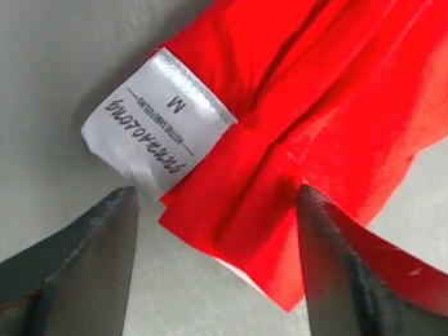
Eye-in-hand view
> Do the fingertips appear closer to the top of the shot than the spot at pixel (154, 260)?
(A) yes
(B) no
A
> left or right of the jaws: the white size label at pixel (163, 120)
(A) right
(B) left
B
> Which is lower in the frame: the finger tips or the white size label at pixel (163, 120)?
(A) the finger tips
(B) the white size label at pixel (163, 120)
A
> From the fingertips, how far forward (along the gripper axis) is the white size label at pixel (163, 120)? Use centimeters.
1.7 centimetres
